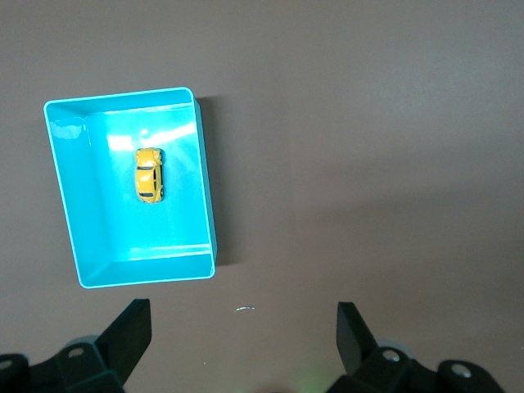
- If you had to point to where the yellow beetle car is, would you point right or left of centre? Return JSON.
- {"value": "left"}
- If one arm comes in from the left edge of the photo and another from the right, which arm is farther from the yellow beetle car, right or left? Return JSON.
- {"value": "right"}
